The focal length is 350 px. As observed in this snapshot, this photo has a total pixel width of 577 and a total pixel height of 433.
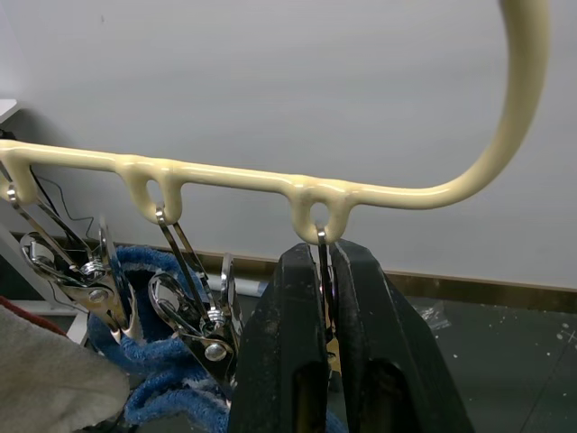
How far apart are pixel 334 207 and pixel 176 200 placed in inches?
1.75

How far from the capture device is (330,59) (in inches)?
25.63

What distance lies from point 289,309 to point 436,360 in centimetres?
2.7

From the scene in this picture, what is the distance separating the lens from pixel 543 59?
0.260ft

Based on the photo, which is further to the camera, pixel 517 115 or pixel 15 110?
pixel 15 110

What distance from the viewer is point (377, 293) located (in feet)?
0.23

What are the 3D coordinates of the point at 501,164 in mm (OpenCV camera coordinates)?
(49, -11, 82)

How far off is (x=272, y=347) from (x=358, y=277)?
0.081 ft

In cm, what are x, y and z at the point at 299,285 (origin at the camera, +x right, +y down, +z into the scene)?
(0.2, 1.5, 7.4)

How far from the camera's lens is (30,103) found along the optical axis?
83.4 cm

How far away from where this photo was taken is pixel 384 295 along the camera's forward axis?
2.81 inches

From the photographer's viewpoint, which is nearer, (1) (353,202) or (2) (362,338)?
(2) (362,338)

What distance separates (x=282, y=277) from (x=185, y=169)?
0.04 meters

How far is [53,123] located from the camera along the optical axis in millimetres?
860

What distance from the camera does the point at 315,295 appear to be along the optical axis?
2.82 inches

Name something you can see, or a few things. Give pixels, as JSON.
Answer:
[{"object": "end clip", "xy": [322, 270]}]

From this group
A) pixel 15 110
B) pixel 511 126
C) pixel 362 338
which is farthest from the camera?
pixel 15 110

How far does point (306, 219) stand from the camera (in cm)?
9.4
